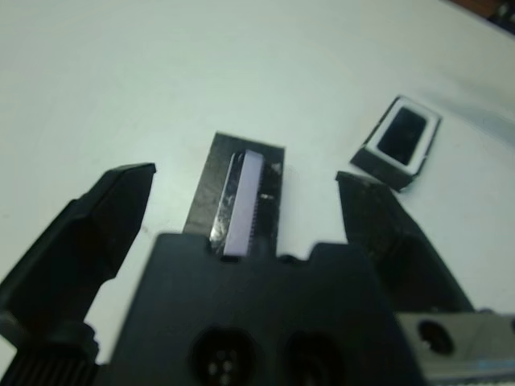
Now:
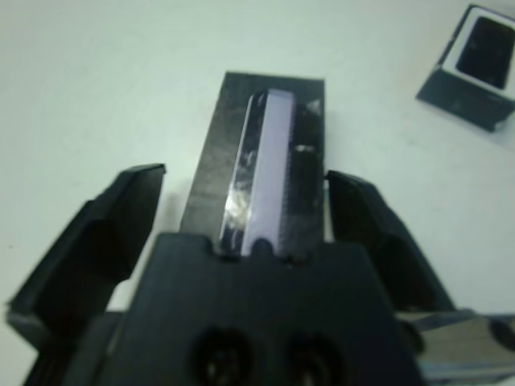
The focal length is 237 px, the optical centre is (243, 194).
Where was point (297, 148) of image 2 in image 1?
[262, 196]
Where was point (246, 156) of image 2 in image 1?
[227, 198]
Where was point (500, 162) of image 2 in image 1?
hidden
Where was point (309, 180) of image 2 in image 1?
[269, 221]
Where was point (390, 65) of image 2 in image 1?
[335, 135]
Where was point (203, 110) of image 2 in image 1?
[194, 154]
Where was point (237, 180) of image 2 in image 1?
[220, 215]
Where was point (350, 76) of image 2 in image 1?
[306, 141]
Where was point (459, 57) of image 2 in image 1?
[380, 138]
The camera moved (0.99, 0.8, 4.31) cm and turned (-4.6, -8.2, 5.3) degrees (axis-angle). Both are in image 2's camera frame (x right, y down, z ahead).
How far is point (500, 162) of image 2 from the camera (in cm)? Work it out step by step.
Same point in image 1: hidden, so can't triangulate
Estimated depth ≈ 13.1 cm
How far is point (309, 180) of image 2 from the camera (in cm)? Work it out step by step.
Same point in image 1: (269, 221)
Lens distortion: small
Without the rotation = (269, 221) rotated by (4.6, 8.2, -5.3) degrees = (305, 198)
Parallax in y = 198 − 180 = 18 px
Pixels from centre = 198 − 194 = 4 px
Depth = (focal length × move down − pixels from centre × move ahead) / parallax = (237 × 0.8 − 4 × 4.31) / 18 = (189.6 − 17.24) / 18 = 172.36 / 18 = 9.6 cm
